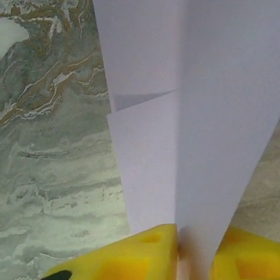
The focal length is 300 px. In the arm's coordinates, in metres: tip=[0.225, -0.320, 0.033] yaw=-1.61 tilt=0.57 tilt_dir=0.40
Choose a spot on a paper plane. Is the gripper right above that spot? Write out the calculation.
Paper plane: at (243, 57)
Where the gripper would land: (190, 239)
Error right in the picture ≈ 0.017 m
Error up in the picture ≈ 0.060 m
Picture right, in the arm's axes = (cos(yaw), sin(yaw)) = (cos(-1.61), sin(-1.61)) = (-0.039, -0.999)
Picture up, in the arm's axes = (-sin(yaw), cos(yaw)) = (0.999, -0.039)
Move = error right * picture right + error up * picture up = 0.017 * (-0.039, -0.999) + 0.060 * (0.999, -0.039) = (0.059, -0.019) m
New position = tip + move = (0.225, -0.320) + (0.059, -0.019) = (0.284, -0.339) m
Distance to move = sqrt(0.059^2 + (-0.019)^2) = 0.062 m
Lined up (within 0.02 m)? 0.062 >= 0.02, so no
